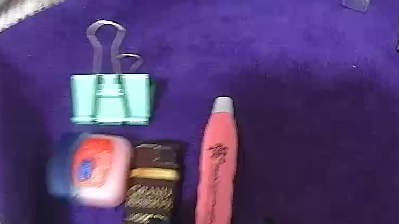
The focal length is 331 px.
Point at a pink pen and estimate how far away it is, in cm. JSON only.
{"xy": [215, 187], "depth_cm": 14.3}
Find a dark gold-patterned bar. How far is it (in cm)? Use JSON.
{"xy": [152, 185], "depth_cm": 14.5}
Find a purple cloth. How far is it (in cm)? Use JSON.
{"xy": [270, 50], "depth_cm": 20.1}
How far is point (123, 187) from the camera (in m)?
0.141
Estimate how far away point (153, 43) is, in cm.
20.3
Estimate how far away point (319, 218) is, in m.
0.147
